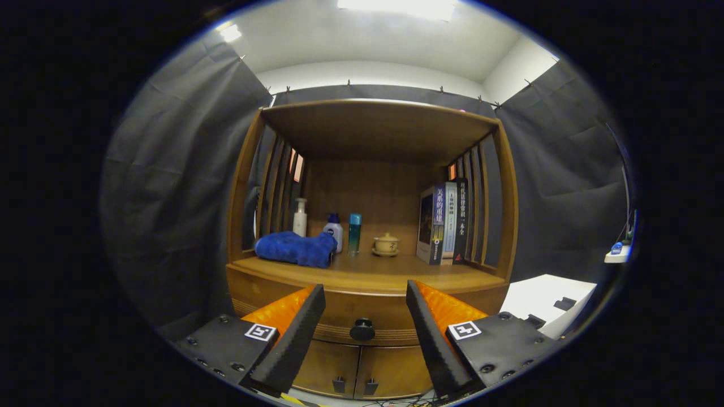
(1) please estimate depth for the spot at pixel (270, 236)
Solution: ~15.5 inches
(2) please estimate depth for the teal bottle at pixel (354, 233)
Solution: ~24.0 inches
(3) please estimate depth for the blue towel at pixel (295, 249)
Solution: ~14.9 inches
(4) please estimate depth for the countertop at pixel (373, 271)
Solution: ~15.6 inches
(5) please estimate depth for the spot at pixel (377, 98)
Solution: ~50.8 inches
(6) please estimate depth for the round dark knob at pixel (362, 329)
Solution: ~9.1 inches
